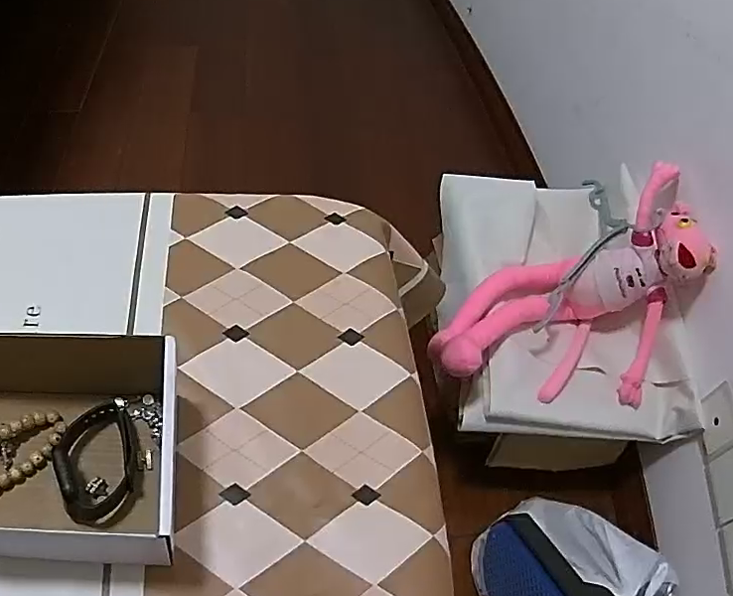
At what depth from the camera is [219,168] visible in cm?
118.5

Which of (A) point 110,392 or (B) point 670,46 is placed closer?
(A) point 110,392

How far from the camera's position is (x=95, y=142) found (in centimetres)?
115.9

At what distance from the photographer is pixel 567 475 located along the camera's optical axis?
2.930 feet

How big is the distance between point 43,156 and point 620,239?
1076 mm

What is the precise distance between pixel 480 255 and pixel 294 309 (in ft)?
1.590

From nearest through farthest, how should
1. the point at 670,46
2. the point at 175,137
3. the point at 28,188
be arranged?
1. the point at 670,46
2. the point at 28,188
3. the point at 175,137

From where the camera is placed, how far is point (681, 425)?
764 mm

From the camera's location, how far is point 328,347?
43.7 centimetres

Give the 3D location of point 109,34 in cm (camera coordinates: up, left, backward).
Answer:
(72.4, 64.8, -142.9)

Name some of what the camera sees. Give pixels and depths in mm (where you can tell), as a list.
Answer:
- table [293, 382]: 413 mm
- plastic bag [602, 553]: 687 mm
- black wristband [97, 464]: 342 mm
- wooden bead bracelet [4, 448]
- pink plush toy [602, 293]: 816 mm

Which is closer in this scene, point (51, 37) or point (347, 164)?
point (347, 164)

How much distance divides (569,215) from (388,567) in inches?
29.06

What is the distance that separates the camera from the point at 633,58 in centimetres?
90.9

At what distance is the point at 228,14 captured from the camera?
5.211 feet

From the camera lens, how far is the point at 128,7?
154.0cm

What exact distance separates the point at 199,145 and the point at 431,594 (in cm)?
107.7

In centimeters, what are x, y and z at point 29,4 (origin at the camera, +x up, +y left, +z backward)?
(91.4, 95.0, -148.1)
